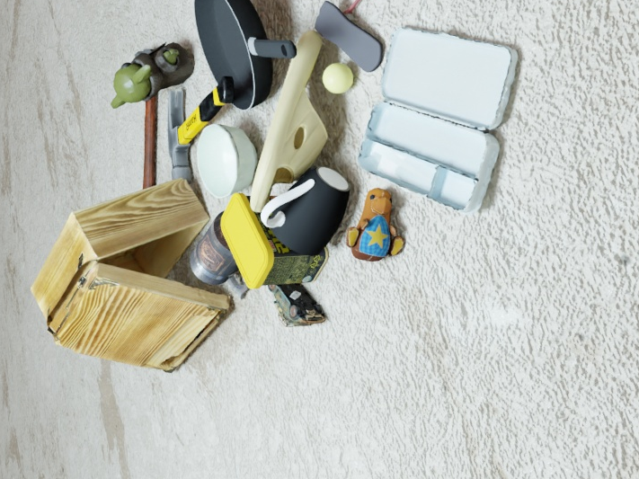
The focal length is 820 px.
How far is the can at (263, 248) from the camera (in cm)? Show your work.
Edge pixels: (220, 215), (314, 277)
Actual size across the view ≈ 15.7 cm
Apparent size = √((314 − 220)² + (277 − 215)²) = 113 px
Depth = focal length × actual size ÷ apparent size = 820 × 15.7 ÷ 113 = 113.9 cm
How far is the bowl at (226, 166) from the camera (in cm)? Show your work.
Edge pixels: (223, 124), (223, 199)
Actual size across the view ≈ 11.7 cm
Apparent size = 199 − 124 = 75 px
Depth = focal length × actual size ÷ apparent size = 820 × 11.7 ÷ 75 = 127.9 cm
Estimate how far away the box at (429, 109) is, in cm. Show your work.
Edge pixels: (462, 37), (418, 193)
Actual size across the view ≈ 18.4 cm
Apparent size = √((462 − 418)² + (193 − 37)²) = 162 px
Depth = focal length × actual size ÷ apparent size = 820 × 18.4 ÷ 162 = 93.1 cm
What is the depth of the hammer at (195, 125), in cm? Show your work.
Edge pixels: (182, 88), (182, 179)
Actual size across the view ≈ 15.2 cm
Apparent size = 179 − 88 = 91 px
Depth = focal length × actual size ÷ apparent size = 820 × 15.2 ÷ 91 = 137.0 cm
